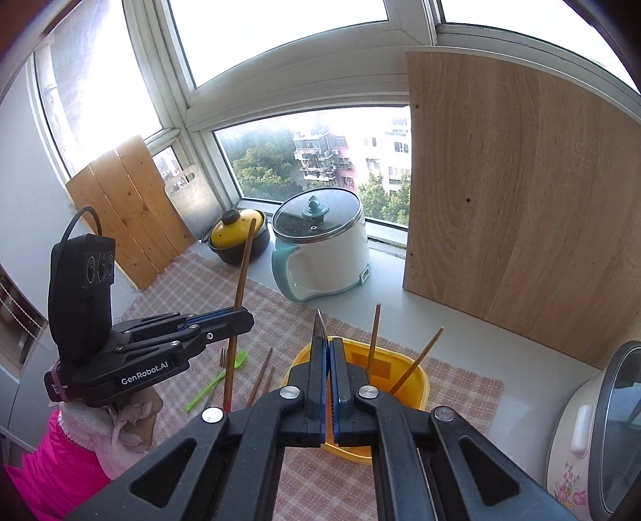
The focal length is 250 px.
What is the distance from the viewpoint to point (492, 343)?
342 mm

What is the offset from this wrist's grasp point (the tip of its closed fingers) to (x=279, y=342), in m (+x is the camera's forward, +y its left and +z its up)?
(0.312, 0.082, -0.081)

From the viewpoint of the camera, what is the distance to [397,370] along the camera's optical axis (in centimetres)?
25.5

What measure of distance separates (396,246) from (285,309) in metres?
0.282

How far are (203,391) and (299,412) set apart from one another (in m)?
0.421

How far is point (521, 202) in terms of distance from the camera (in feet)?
0.765

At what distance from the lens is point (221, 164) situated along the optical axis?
72.5 centimetres

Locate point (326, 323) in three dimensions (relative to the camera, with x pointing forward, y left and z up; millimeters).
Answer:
(446, -7, -82)

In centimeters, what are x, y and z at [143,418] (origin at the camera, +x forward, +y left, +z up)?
(12.9, 13.8, -10.8)

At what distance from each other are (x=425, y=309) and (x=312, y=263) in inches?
8.75

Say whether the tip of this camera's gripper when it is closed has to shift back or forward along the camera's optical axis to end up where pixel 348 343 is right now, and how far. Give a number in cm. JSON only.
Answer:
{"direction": "forward", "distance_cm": 13.3}

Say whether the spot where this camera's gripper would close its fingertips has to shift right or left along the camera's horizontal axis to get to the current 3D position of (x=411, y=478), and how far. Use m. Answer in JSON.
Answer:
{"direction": "right", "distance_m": 0.020}

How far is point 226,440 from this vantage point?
6.0 cm

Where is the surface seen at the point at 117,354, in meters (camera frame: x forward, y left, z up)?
(0.111, 0.131, -0.049)

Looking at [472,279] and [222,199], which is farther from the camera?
[222,199]

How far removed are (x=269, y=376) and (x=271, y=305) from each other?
0.159 m

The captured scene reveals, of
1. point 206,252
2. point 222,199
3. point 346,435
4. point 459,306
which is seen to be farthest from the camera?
point 222,199

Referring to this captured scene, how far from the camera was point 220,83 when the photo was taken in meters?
0.420

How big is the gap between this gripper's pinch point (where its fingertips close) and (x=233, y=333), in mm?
84

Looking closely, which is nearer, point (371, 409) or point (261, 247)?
point (371, 409)

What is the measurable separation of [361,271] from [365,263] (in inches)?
0.74

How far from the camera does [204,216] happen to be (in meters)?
0.766

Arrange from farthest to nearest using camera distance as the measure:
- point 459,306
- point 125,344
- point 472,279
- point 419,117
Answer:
point 459,306 → point 472,279 → point 419,117 → point 125,344

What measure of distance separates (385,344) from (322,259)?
0.178m

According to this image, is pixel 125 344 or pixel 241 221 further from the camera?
pixel 241 221

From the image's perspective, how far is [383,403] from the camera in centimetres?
7.3

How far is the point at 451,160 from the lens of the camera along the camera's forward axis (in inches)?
10.58
